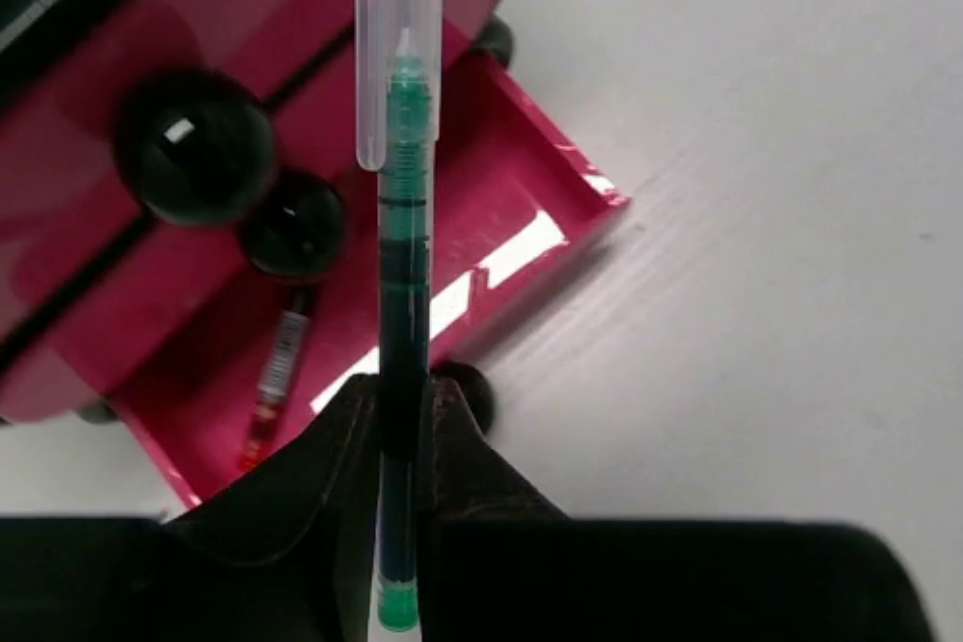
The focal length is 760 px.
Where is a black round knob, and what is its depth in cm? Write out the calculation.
Location: (195, 137)
Edge pixels: (116, 147), (274, 147)
Size in the image = 274 - 116 = 158 px
Actual size ≈ 2.9 cm
Depth = focal length × actual size / size in the image = 760 × 2.9 / 158 = 13.9 cm
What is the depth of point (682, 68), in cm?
29.3
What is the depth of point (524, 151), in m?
0.273
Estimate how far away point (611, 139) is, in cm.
29.2
